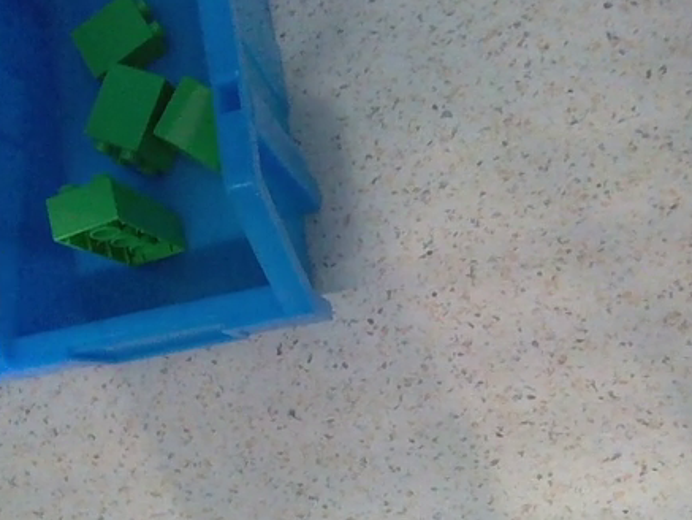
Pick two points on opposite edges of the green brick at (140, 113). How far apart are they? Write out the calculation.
Real size ~ 4.4 cm
Opposite edges: (123, 161), (155, 75)
Apparent size = sqrt((155 - 123)**2 + (161 - 75)**2) = 92 px
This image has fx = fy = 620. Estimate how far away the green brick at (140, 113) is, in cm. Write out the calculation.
Depth = focal length * real size / apparent size = 620 * 4.4 / 92 = 29.7 cm
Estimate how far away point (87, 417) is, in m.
0.325
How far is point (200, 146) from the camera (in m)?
0.295
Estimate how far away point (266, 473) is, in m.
0.304
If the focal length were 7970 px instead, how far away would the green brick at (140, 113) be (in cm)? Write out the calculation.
Depth = focal length * real size / apparent size = 7970 * 4.4 / 92 = 381.2 cm
